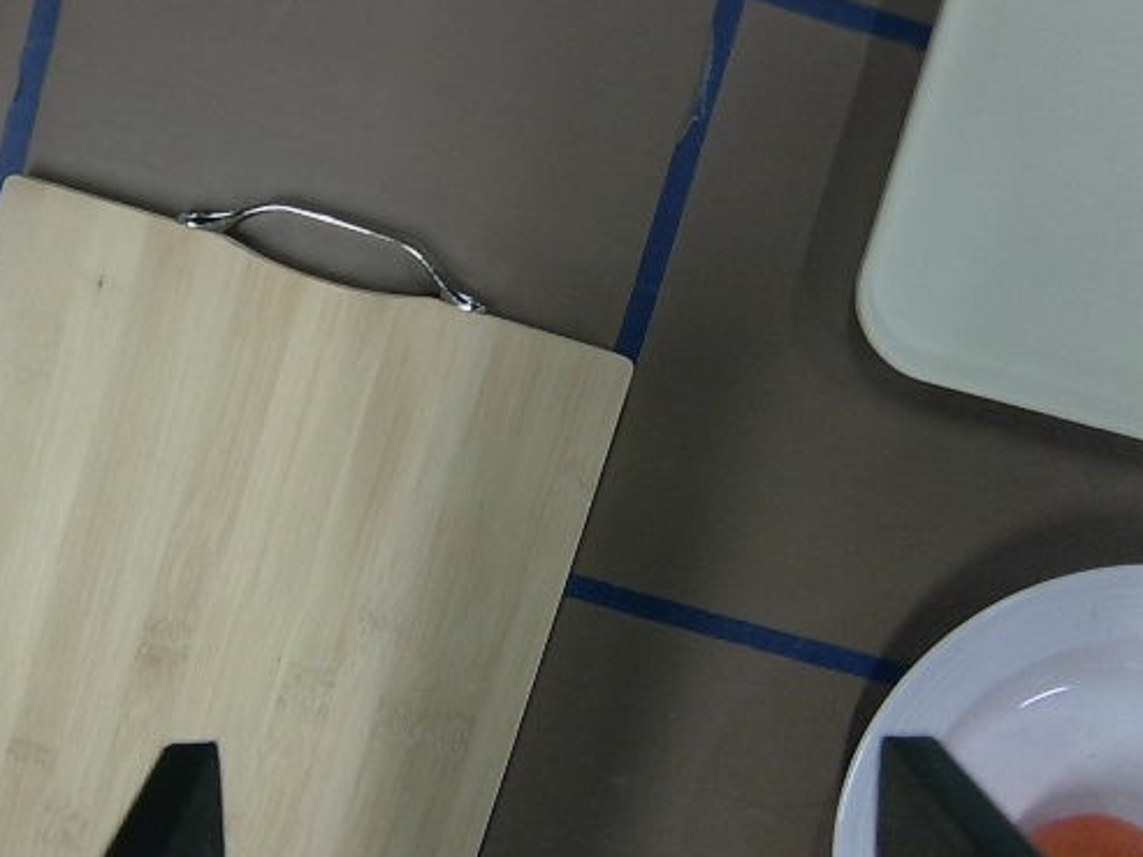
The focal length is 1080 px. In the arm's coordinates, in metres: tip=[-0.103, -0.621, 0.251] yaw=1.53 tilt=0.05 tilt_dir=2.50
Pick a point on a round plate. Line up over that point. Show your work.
Round plate: at (1060, 693)
Going straight down, the gripper lands at: (474, 487)
Gap right in the picture ≈ 0.228 m
Gap up in the picture ≈ -0.087 m
Picture right, in the arm's axes = (cos(yaw), sin(yaw)) = (cos(1.53), sin(1.53)) = (0.041, 0.999)
Picture up, in the arm's axes = (-sin(yaw), cos(yaw)) = (-0.999, 0.041)
Move = gap right × picture right + gap up × picture up = 0.228 × (0.041, 0.999) + (-0.087) × (-0.999, 0.041) = (0.096, 0.224) m
New position = tip + move = (-0.103, -0.621) + (0.096, 0.224) = (-0.007, -0.397) m
Distance to move = √(0.096² + 0.224²) = 0.244 m
Lined up already (within 0.02 m)? 0.244 ≥ 0.02, so no
